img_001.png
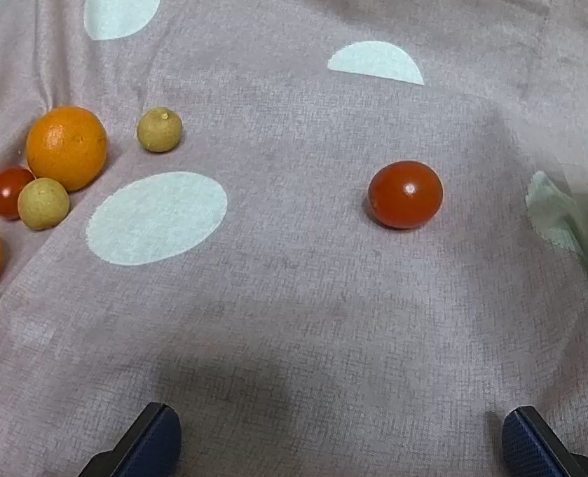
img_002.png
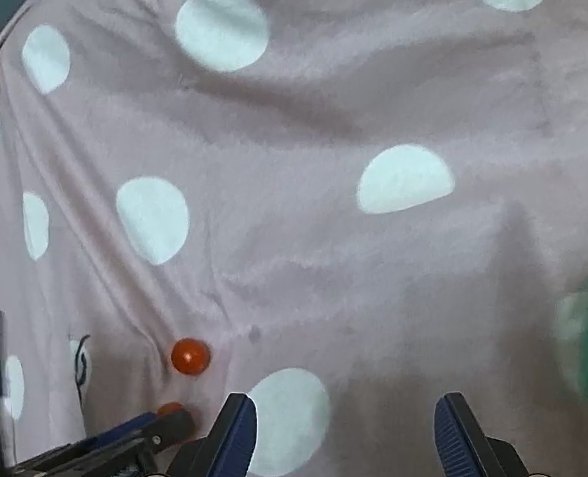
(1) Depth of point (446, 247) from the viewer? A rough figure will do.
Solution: 0.24 m.
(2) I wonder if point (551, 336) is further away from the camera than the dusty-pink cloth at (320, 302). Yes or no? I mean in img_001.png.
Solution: No.
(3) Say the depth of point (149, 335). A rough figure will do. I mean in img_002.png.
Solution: 0.31 m.
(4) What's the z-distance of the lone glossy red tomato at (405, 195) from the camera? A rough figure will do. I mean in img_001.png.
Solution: 0.17 m.
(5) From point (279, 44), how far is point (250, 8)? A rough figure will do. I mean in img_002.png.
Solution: 0.03 m.
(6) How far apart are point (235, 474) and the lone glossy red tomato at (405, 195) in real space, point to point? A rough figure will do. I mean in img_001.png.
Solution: 0.12 m.
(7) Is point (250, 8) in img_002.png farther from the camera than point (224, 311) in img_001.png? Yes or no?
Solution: Yes.
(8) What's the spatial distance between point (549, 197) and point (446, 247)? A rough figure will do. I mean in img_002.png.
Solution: 0.07 m.
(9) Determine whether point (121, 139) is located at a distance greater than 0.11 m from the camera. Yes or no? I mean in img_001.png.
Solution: Yes.
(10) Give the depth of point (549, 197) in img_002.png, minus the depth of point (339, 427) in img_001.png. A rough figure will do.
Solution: 0.12 m.
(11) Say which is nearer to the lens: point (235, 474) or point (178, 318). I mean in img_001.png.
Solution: Point (235, 474).
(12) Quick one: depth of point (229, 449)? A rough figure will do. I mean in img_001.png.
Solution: 0.11 m.
